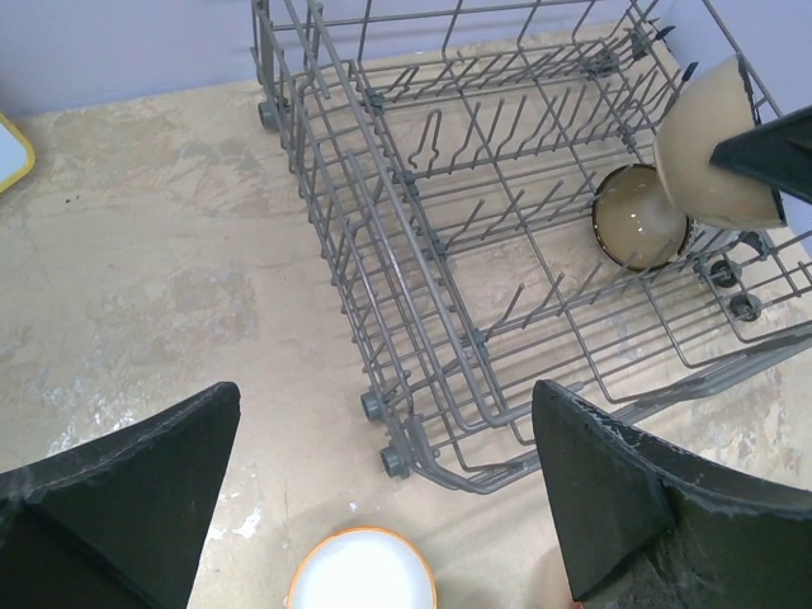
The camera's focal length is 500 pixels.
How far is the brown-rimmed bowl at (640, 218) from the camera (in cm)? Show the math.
Real span ≈ 11.0 cm
Edge pixels: (607, 177), (665, 264)
Apparent span = √((665 − 607)² + (264 − 177)²) = 105 px
Distance from the camera = focal length × real span / apparent span = 500 × 11.0 / 105 = 52.4 cm
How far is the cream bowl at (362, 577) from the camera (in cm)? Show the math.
Real span ≈ 10.1 cm
Edge pixels: (298, 567), (429, 567)
Apparent span = 429 − 298 = 131 px
Distance from the camera = focal length × real span / apparent span = 500 × 10.1 / 131 = 38.5 cm
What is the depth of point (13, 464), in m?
0.389
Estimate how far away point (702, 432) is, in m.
0.544
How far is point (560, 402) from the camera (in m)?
0.123
